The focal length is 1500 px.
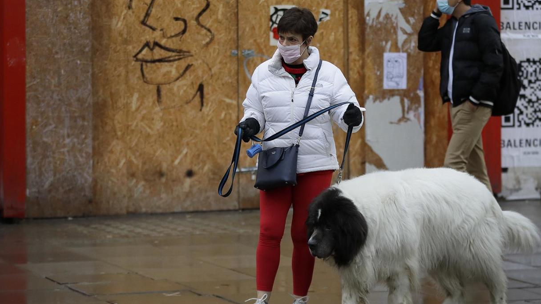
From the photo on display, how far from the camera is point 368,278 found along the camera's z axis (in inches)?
349

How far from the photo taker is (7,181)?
16.1 metres

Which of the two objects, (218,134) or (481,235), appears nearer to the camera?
(481,235)

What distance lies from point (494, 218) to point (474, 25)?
3.31 m

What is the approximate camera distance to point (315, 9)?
17.9 m

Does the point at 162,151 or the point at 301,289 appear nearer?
the point at 301,289

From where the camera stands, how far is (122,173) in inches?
669

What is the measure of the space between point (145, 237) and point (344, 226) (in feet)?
21.6

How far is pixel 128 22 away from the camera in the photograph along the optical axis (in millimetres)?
16817

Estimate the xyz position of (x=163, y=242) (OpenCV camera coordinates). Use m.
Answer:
(-1.05, 0.88, 14.60)

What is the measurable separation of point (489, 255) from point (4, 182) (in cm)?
774

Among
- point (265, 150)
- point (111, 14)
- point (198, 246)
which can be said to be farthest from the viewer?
point (111, 14)

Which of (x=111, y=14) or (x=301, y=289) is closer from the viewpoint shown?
(x=301, y=289)

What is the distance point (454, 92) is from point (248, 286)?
286 centimetres

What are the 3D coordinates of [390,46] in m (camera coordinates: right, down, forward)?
(1.47, -1.30, 18.31)

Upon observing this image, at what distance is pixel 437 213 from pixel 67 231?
6823 millimetres

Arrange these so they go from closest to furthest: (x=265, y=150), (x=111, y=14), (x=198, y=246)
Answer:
1. (x=265, y=150)
2. (x=198, y=246)
3. (x=111, y=14)

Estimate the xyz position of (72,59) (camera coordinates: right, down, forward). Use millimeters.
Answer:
(-2165, -1011, 16397)

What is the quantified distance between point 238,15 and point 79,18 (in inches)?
79.4

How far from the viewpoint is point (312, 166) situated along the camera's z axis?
9.54 metres

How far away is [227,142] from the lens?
17.5 m

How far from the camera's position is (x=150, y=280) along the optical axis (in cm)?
1161

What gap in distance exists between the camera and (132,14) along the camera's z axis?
16831 mm
